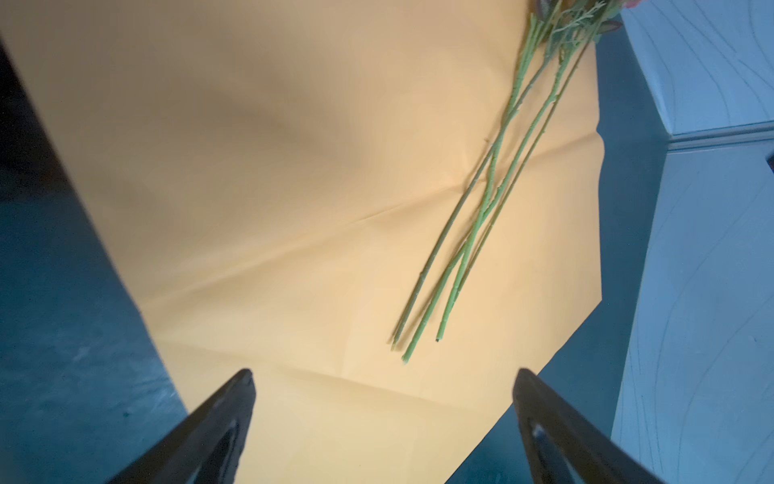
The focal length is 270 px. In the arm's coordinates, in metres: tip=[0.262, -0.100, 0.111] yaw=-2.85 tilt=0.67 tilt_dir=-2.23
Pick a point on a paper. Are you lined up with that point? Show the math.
Paper: pixel (270, 136)
Where the gripper would land if lowered straight down: (294, 302)
Gap right in the picture ≈ -0.011 m
Gap up in the picture ≈ 0.097 m
Picture right, in the arm's axes = (cos(yaw), sin(yaw)) = (cos(-2.85), sin(-2.85)) = (-0.958, -0.287)
Picture up, in the arm's axes = (-sin(yaw), cos(yaw)) = (0.287, -0.958)
Move = gap right * picture right + gap up * picture up = -0.011 * (-0.958, -0.287) + 0.097 * (0.287, -0.958) = (0.038, -0.090) m
New position = tip + move = (0.262, -0.100) + (0.038, -0.090) = (0.300, -0.190) m
Length of the move = sqrt(0.038^2 + (-0.090)^2) = 0.098 m
Lined up (within 0.02 m)? 0.098 >= 0.02, so no
